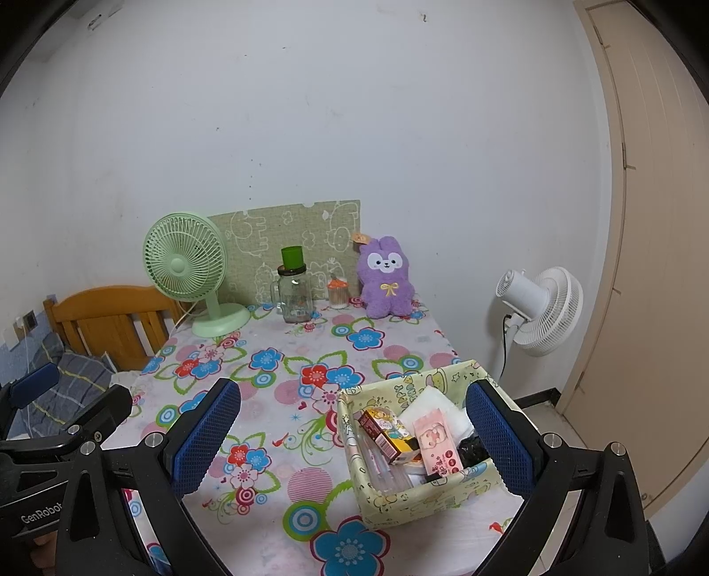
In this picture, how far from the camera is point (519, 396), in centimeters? ~110.4 cm
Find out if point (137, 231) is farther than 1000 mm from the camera no
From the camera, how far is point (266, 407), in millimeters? ~417 mm
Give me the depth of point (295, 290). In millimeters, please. ~652 mm
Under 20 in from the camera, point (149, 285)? no
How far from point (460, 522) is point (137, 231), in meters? ~1.053 m
